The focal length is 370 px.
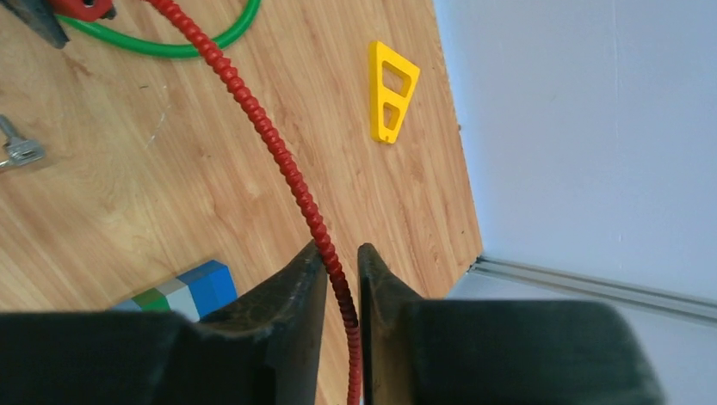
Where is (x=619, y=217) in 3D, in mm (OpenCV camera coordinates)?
(410, 24, 578)

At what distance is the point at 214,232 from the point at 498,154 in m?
0.502

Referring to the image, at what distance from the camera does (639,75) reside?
0.478 metres

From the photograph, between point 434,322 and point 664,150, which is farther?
point 664,150

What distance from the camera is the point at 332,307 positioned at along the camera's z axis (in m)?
0.481

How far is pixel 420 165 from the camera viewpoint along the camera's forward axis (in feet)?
1.937

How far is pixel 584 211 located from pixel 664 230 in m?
0.106

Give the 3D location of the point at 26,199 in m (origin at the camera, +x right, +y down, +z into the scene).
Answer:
(-0.239, -0.002, 0.261)

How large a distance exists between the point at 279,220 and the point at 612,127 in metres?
0.483

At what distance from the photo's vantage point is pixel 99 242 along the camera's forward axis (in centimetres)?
29.5

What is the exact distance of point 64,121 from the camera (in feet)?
0.897

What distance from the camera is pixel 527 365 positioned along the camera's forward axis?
0.101ft

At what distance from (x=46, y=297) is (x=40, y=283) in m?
0.012

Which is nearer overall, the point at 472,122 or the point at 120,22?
the point at 120,22

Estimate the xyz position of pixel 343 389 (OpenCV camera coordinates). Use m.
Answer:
(-0.021, 0.259, 0.507)

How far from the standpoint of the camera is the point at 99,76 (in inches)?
11.26

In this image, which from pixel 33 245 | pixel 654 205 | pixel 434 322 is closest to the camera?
pixel 434 322

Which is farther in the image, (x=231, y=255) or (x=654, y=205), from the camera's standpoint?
(x=654, y=205)

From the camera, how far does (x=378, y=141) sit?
0.515 m

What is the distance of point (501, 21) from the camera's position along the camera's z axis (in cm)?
54.9

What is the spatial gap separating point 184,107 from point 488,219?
0.594 m

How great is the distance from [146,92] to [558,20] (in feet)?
1.702

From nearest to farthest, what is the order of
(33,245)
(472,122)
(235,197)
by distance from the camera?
(33,245) < (235,197) < (472,122)
